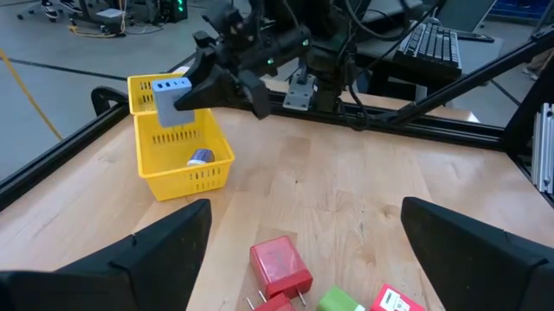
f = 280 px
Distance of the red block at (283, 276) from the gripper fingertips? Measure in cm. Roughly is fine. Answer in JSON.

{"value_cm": 18}

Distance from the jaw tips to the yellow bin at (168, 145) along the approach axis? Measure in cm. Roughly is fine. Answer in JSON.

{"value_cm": 33}

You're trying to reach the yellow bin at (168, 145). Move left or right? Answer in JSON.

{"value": "left"}

